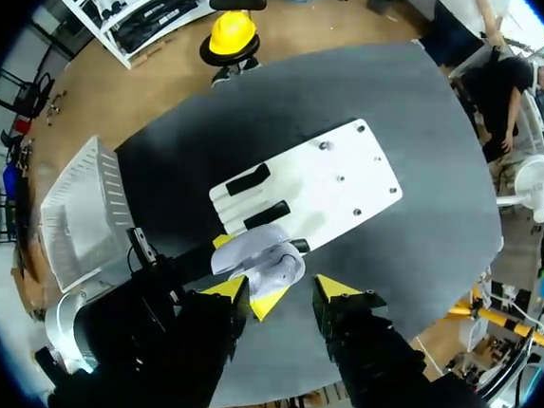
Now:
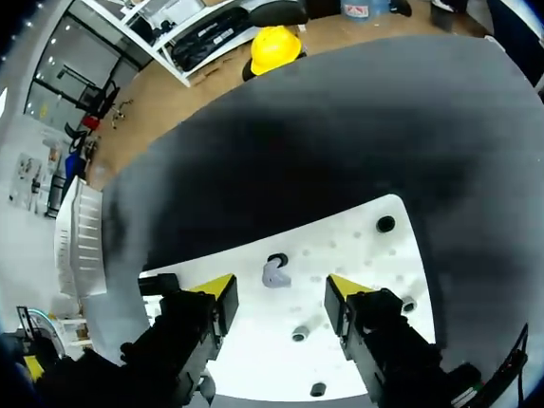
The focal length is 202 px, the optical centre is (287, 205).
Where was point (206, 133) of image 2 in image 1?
[253, 90]
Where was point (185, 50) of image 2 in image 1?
[130, 31]
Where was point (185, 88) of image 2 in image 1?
[127, 71]
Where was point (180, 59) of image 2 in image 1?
[124, 40]
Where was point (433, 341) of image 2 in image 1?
[395, 180]
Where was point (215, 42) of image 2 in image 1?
[161, 22]
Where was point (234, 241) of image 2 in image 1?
[292, 145]
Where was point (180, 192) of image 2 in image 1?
[242, 125]
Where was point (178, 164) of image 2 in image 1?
[233, 109]
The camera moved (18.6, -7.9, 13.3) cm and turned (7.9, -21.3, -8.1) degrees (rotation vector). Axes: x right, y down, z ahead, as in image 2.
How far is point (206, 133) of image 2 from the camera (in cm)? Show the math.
Same point in image 1: (253, 90)
Lens distortion: too large to triangulate
Estimated depth ≈ 21.4 cm
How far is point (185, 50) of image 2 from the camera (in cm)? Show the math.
Same point in image 1: (130, 31)
Lens distortion: too large to triangulate
Estimated depth ≈ 112.5 cm
